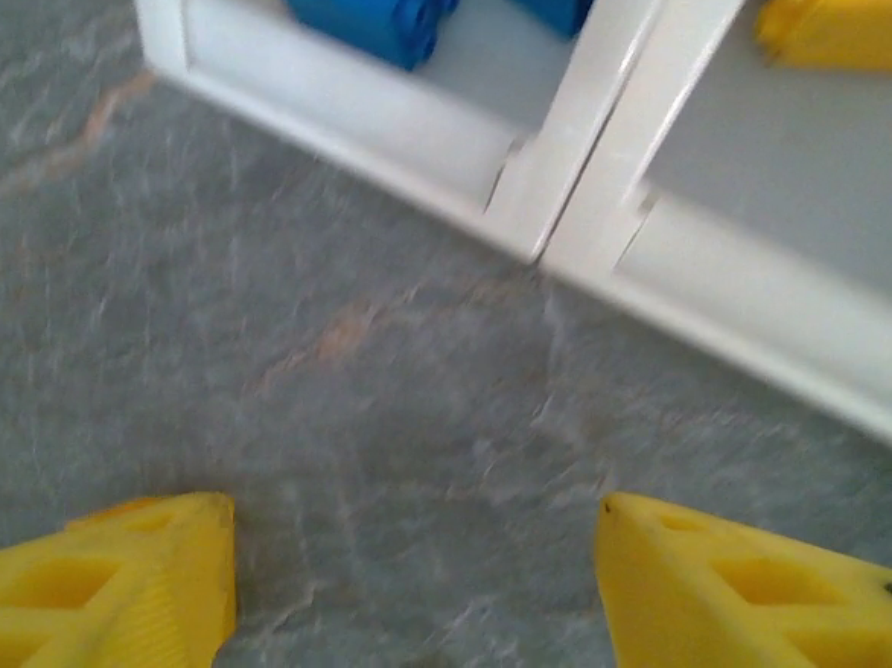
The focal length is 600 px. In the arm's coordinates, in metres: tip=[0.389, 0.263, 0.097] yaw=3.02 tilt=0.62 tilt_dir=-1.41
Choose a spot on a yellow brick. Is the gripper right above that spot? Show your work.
Yellow brick: pixel (831, 5)
Going straight down, the gripper lands at: (466, 459)
Gap right in the image ≈ 0.090 m
Gap up in the image ≈ 0.107 m
Image right, in the arm's axes = (cos(yaw), sin(yaw)) = (cos(3.02), sin(3.02)) = (-0.993, 0.121)
Image up, in the arm's axes = (-sin(yaw), cos(yaw)) = (-0.121, -0.993)
Move = gap right × image right + gap up × image up = 0.090 × (-0.993, 0.121) + 0.107 × (-0.121, -0.993) = (-0.102, -0.095) m
New position = tip + move = (0.389, 0.263) + (-0.102, -0.095) = (0.287, 0.168) m
Length of the move = √((-0.102)² + (-0.095)²) = 0.139 m
Lined up (within 0.02 m)? 0.139 ≥ 0.02, so no
